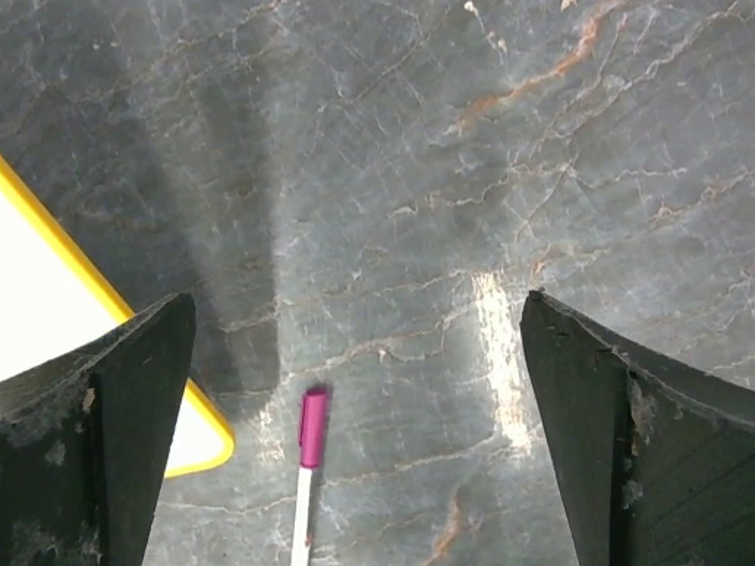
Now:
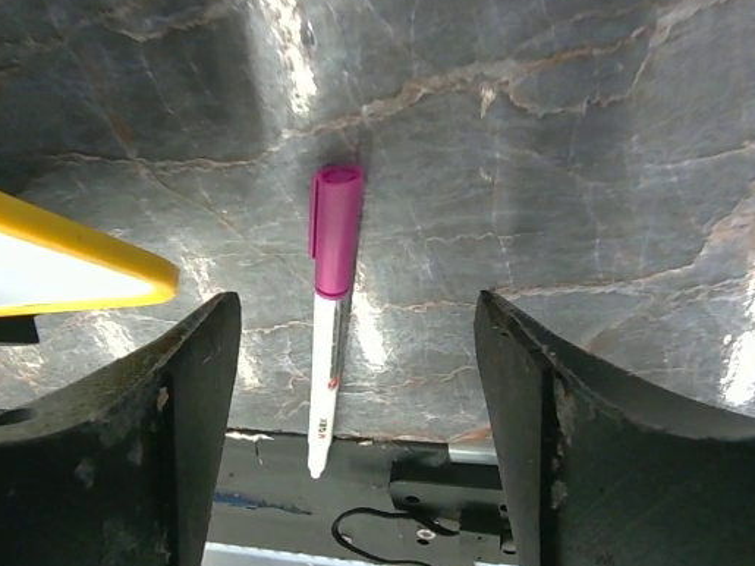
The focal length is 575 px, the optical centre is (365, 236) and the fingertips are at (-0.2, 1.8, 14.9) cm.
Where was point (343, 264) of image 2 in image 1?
[317, 446]
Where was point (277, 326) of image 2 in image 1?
[273, 503]
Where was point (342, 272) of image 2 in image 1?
[316, 451]
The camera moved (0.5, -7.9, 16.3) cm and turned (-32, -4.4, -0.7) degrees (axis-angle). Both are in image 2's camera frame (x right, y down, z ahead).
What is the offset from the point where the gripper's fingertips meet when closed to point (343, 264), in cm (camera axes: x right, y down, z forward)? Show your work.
Match in image 1: (317, 446)
Lens distortion: small
Corrected for the turn = (317, 446) rotated by (32, 4.4, 0.7) degrees = (363, 114)
Parallax in y = 114 − 264 = -150 px
Pixels from centre = 114 − 236 = -122 px
Depth = (focal length × move down − pixels from centre × move ahead) / parallax = (575 × (-7.9) − (-122) × 16.3) / (-150) = (-4542.5 − (-1988.6)) / (-150) = -2553.9 / (-150) = 17.0 cm
Right of the camera = (x − centre x) × depth / focal length = (343 − 365) × 17.0 / 575 = -0.7 cm
Down from the camera = (y − centre y) × depth / focal length = (264 − 236) × 17.0 / 575 = 0.8 cm
Offset = (right, down, depth) − fingertips = (-0.7, 0.8, 17.0) − (-0.2, 1.8, 14.9) = (-0.5, -1.0, 2.1) cm
Would the fingertips close on that exact spot? no
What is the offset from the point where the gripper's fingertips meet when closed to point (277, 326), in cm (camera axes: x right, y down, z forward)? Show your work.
Match in image 1: (273, 503)
Lens distortion: small
Corrected for the turn = (273, 503) rotated by (32, 4.4, 0.7) degrees = (324, 163)
Parallax in y = 163 − 326 = -163 px
Pixels from centre = 163 − 236 = -73 px
Depth = (focal length × move down − pixels from centre × move ahead) / parallax = (575 × (-7.9) − (-73) × 16.3) / (-163) = (-4542.5 − (-1189.9)) / (-163) = -3352.6 / (-163) = 20.6 cm
Right of the camera = (x − centre x) × depth / focal length = (277 − 365) × 20.6 / 575 = -3.2 cm
Down from the camera = (y − centre y) × depth / focal length = (326 − 236) × 20.6 / 575 = 3.2 cm
Offset = (right, down, depth) − fingertips = (-3.2, 3.2, 20.6) − (-0.2, 1.8, 14.9) = (-3.0, 1.4, 5.7) cm
Would the fingertips close on that exact spot? no
